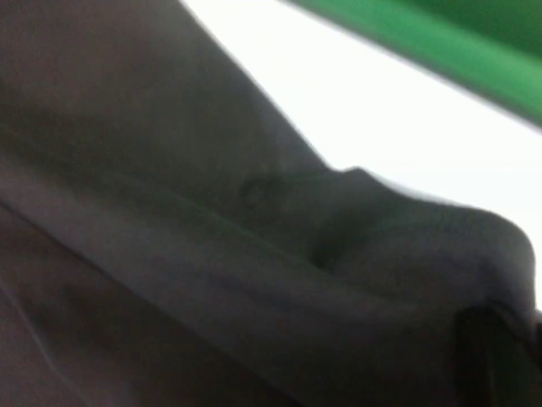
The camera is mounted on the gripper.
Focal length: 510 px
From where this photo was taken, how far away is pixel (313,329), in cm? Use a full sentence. Pixel (313,329) appears at a camera distance of 14.3 centimetres.
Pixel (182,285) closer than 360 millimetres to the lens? yes
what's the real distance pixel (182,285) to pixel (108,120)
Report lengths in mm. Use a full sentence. In the real scene, pixel (182,285) and pixel (108,120) are separated by 64 millimetres, point to point.
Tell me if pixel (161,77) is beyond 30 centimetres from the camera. no
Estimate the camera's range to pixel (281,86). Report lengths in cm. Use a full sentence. Pixel (281,86) is at a depth of 17.3 centimetres.
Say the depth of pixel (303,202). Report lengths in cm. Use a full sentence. The distance from the camera to pixel (303,202) is 15.9 centimetres.
